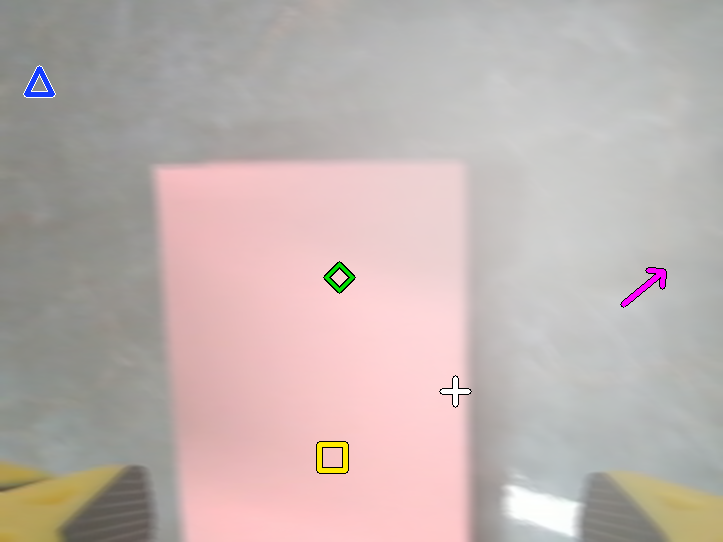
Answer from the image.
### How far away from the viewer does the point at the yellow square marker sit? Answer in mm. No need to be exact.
~150 mm

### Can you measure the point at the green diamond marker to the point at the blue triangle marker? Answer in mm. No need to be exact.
~160 mm

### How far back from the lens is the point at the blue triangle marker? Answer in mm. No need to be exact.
~224 mm

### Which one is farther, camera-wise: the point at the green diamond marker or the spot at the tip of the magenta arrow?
The point at the green diamond marker

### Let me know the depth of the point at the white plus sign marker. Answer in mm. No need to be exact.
~131 mm

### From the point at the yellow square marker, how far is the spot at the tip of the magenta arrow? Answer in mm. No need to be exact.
~87 mm

